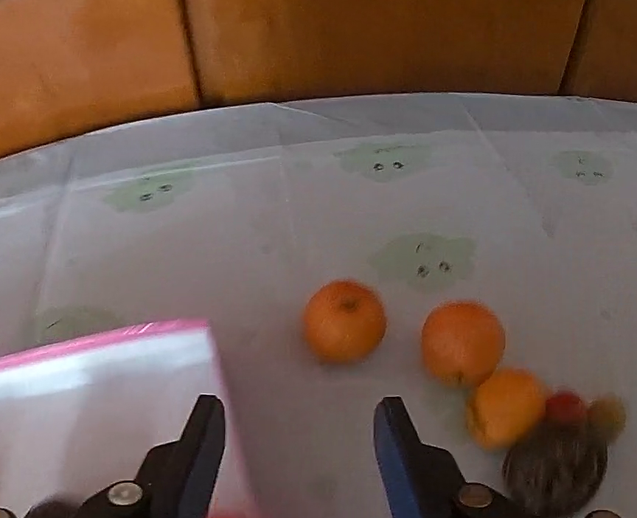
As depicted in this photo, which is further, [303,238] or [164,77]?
[164,77]

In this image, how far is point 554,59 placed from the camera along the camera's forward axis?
0.423 m

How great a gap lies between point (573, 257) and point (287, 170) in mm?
214

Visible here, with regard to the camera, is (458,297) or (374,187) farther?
(374,187)

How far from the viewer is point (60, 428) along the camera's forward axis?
190mm

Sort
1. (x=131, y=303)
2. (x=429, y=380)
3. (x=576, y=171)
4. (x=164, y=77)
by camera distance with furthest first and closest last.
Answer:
1. (x=164, y=77)
2. (x=576, y=171)
3. (x=131, y=303)
4. (x=429, y=380)

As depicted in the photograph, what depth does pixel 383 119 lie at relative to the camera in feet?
1.214

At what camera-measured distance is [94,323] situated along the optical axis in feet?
0.775

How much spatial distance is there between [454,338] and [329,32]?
0.978 feet

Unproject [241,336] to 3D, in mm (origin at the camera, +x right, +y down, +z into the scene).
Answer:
(-41, 41, 235)

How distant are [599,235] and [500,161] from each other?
0.099 metres

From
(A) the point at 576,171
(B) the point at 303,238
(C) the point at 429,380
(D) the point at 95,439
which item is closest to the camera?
(D) the point at 95,439

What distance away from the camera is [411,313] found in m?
0.248

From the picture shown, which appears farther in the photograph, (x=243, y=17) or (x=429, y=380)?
(x=243, y=17)

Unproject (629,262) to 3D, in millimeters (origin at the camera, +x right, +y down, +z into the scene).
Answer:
(233, -1, 280)

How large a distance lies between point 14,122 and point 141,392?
32.1cm

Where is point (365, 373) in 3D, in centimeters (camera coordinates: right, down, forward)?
(2.4, 5.7, 22.4)

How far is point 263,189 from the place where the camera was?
0.310m

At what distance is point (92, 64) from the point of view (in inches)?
13.35

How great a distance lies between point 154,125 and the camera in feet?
1.194

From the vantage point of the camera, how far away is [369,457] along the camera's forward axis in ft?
0.639

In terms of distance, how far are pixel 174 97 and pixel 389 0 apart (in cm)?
21.5

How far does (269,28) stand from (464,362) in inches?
12.39
